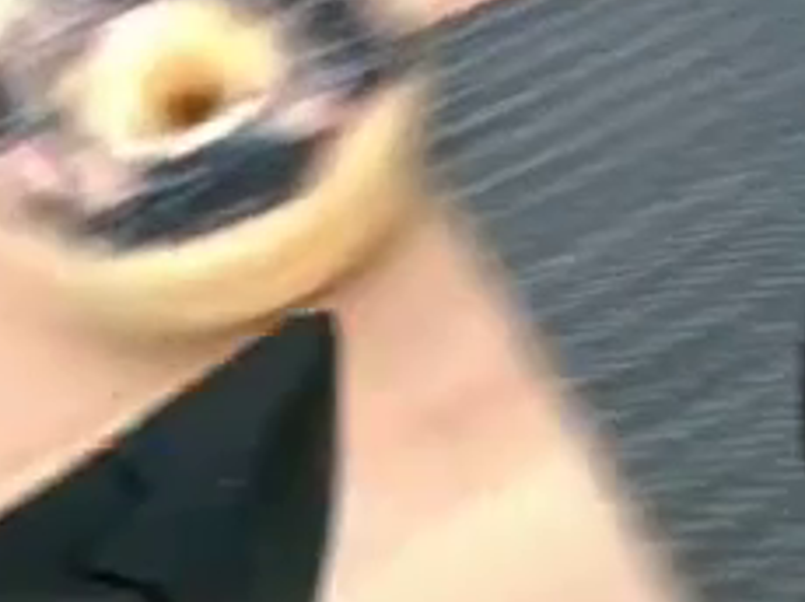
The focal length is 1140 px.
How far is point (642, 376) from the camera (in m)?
0.18
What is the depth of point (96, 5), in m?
0.20
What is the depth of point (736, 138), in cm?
20.9
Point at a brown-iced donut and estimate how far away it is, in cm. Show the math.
Pixel: (187, 106)
Endpoints: (14, 250), (381, 0)
Size in the image = √((381 - 14)² + (250 - 0)²) = 444 px
True size ≈ 7.5 cm
Distance = focal length · true size / size in the image = 1140 · 7.5 / 444 = 19.3 cm
